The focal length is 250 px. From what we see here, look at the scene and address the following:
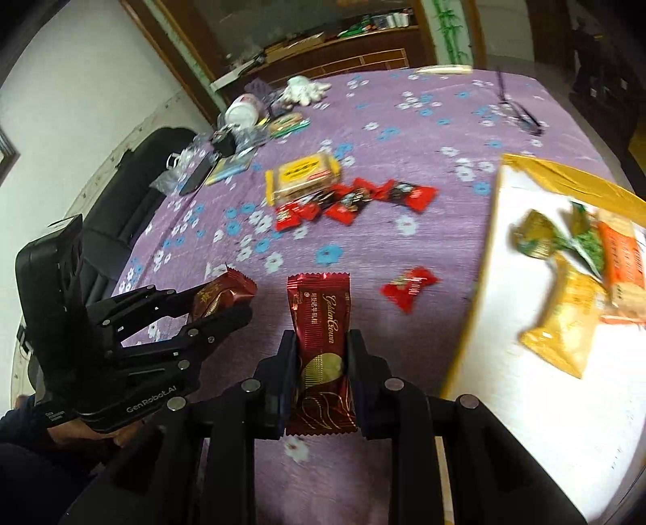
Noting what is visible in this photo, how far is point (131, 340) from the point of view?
30.2 centimetres

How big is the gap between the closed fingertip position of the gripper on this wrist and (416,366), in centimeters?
8.4

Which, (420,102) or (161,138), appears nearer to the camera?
(420,102)

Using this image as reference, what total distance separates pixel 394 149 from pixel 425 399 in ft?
1.05

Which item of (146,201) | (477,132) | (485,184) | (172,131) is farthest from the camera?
(172,131)

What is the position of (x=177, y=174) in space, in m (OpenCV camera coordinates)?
(-0.739, -0.497, 1.044)

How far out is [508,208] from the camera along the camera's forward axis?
0.626ft

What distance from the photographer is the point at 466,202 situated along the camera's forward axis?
0.22m

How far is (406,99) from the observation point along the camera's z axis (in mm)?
373

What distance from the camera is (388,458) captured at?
0.13 meters

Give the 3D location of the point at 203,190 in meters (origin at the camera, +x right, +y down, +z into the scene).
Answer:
(-0.245, -0.169, 0.453)

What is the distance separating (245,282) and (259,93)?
0.51 m

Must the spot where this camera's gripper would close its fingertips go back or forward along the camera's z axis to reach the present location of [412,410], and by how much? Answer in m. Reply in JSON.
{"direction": "back", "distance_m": 0.065}

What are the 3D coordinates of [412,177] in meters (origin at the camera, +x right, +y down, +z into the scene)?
(0.105, -0.110, 0.262)

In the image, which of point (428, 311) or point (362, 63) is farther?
point (362, 63)

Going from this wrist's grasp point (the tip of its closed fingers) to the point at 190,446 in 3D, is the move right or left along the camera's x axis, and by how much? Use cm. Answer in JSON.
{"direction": "left", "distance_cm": 4.1}

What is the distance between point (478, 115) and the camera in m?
0.28

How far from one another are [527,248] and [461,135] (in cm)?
21.4

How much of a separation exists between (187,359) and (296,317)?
0.07 meters

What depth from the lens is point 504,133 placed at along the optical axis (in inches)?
9.64

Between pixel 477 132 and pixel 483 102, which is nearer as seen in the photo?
pixel 477 132

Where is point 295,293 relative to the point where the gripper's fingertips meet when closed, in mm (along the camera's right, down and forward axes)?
(-15, -25, 1)

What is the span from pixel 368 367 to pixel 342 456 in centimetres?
11.3

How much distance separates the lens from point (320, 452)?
0.499 ft

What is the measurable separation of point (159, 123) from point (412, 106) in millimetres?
1737

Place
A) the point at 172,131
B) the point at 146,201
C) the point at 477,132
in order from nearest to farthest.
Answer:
the point at 477,132, the point at 146,201, the point at 172,131

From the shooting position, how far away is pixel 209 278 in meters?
0.27
